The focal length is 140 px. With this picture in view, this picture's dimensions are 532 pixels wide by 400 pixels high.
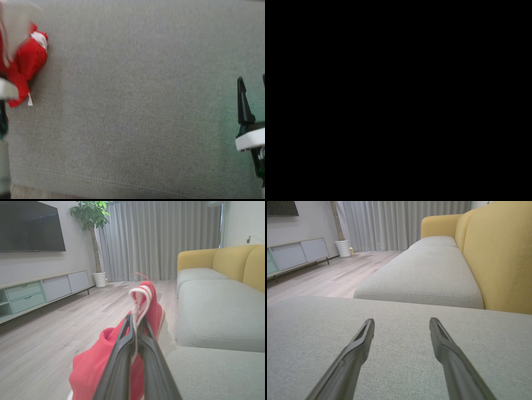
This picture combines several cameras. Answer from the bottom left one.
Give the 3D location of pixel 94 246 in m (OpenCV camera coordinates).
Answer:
(-0.906, -1.274, 3.260)

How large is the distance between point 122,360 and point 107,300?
7.535 ft

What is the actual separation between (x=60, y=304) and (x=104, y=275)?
4.660 ft

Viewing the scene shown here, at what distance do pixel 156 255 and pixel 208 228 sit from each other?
1340 mm

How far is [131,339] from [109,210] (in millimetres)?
4331

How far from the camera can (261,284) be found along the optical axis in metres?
1.000

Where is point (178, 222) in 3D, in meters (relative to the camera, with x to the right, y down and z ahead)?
(1.118, -1.869, 3.261)

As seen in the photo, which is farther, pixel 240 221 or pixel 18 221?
pixel 240 221

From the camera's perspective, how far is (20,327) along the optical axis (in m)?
1.593

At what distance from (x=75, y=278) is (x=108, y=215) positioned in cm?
194.3

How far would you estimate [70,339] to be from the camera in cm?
121.9

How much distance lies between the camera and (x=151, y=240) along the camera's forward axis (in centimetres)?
355.7

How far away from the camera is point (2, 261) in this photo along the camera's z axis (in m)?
1.659

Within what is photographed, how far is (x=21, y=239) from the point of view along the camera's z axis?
1799mm

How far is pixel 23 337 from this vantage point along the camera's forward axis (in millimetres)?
1351

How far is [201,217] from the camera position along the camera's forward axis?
3090 mm

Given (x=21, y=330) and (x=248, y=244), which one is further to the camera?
(x=248, y=244)

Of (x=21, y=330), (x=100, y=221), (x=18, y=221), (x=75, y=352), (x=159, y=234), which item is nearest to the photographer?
(x=75, y=352)

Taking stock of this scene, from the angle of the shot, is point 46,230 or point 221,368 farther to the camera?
point 46,230

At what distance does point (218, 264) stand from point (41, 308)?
2.964 m

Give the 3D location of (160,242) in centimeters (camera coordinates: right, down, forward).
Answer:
(73.4, -149.8, 350.2)

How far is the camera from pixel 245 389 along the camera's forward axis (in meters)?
0.247

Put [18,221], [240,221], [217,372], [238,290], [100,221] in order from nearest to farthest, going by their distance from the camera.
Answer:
[217,372] < [238,290] < [18,221] < [240,221] < [100,221]
